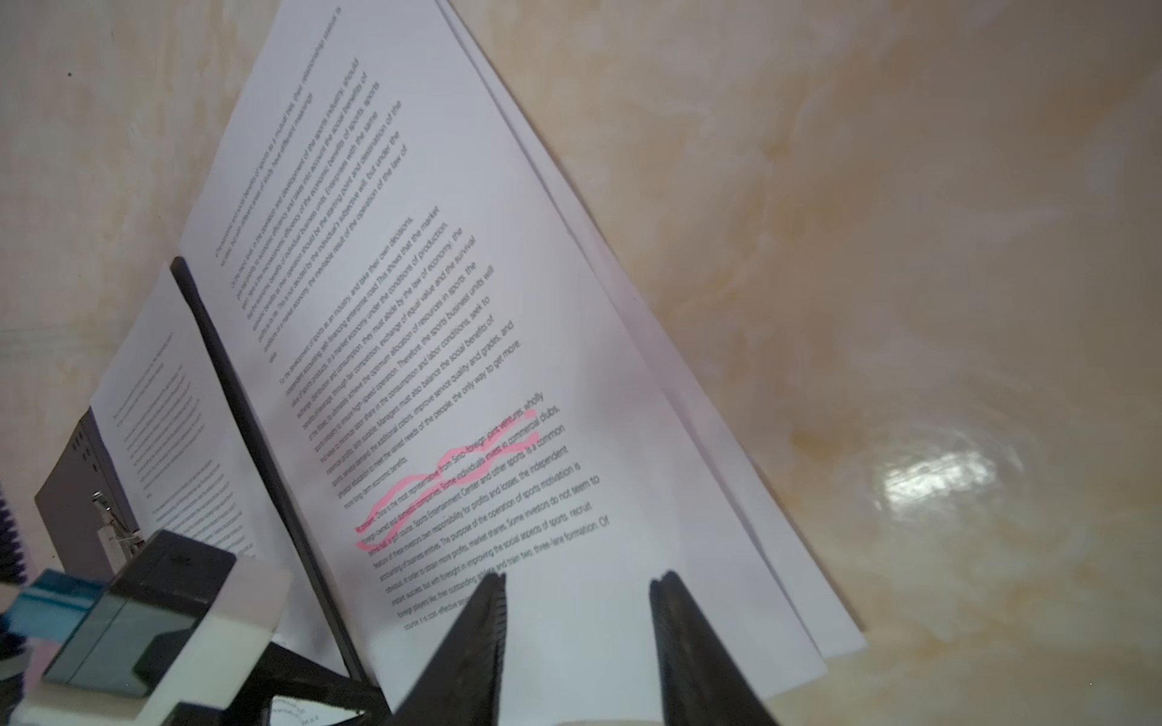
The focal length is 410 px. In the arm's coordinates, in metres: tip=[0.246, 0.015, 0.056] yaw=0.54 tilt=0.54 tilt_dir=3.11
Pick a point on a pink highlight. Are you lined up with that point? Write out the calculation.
Pink highlight: at (526, 444)
Where the gripper would land: (635, 501)
Offset right in the picture: about -0.042 m
Offset up in the picture: about 0.012 m
Picture right, in the arm's axes = (cos(yaw), sin(yaw)) = (cos(0.54), sin(0.54)) = (0.858, 0.514)
Picture up, in the arm's axes = (-sin(yaw), cos(yaw)) = (-0.514, 0.858)
Move = offset right * picture right + offset up * picture up = -0.042 * (0.858, 0.514) + 0.012 * (-0.514, 0.858) = (-0.042, -0.011) m
Goal = tip + move = (0.246, 0.015) + (-0.042, -0.011) = (0.204, 0.004) m
Length of the move = sqrt((-0.042)^2 + (-0.011)^2) = 0.043 m
Lined up (within 0.02 m)? 0.043 >= 0.02, so no
